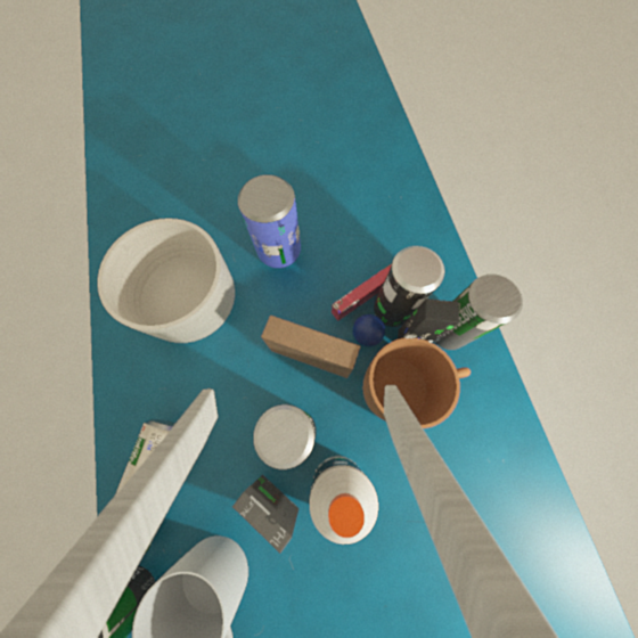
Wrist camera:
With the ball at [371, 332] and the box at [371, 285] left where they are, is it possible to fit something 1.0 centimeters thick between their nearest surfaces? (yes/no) Yes
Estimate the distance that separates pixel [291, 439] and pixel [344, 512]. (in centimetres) 7.2
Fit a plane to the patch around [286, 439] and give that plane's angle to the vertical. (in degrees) 90
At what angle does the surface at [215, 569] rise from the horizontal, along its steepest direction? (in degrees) 90
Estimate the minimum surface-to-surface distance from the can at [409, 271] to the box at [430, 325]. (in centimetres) 0.5
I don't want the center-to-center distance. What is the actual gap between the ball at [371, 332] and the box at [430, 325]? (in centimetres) 2.2
